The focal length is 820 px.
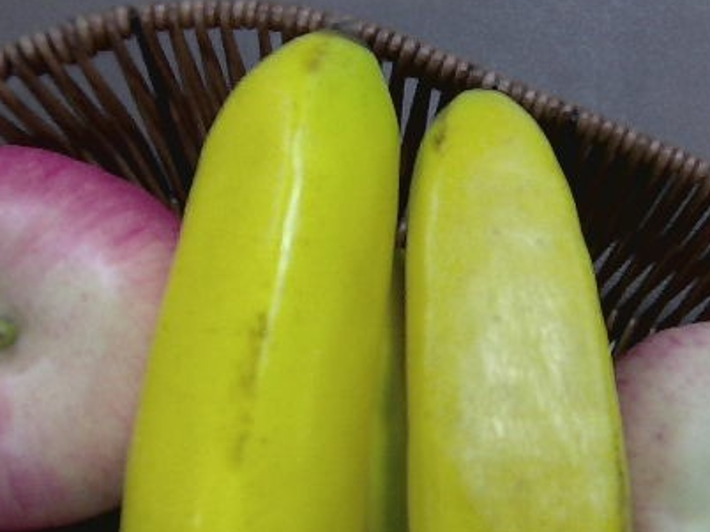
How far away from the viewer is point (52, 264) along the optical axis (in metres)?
0.160

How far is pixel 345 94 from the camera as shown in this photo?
0.157m

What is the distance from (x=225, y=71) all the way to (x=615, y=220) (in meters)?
0.106

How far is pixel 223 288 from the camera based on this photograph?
139 millimetres

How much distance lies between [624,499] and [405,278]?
0.057 m

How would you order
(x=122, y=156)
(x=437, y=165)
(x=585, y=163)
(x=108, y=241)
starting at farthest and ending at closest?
(x=122, y=156)
(x=585, y=163)
(x=108, y=241)
(x=437, y=165)

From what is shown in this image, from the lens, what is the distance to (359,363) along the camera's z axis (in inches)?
5.43

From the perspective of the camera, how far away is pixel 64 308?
6.25 inches

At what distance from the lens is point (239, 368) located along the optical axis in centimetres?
13.2

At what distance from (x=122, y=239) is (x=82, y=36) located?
65 millimetres

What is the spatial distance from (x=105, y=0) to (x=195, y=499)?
18.0 centimetres

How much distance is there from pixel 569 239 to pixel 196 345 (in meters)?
0.064

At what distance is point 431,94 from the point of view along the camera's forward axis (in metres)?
0.204

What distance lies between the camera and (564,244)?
0.132 metres

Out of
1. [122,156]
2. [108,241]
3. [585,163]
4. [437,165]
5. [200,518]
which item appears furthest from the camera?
[122,156]

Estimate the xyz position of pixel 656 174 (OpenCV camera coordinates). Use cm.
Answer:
(7.2, -2.2, 19.2)

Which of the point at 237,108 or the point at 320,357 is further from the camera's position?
the point at 237,108

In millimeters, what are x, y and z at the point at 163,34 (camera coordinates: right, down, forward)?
(-47, -57, 213)

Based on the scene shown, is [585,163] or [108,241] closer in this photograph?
[108,241]

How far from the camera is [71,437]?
156mm

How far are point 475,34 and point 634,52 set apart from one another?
48 mm

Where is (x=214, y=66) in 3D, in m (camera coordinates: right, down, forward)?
(-0.034, -0.049, 0.211)

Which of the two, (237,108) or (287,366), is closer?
(287,366)
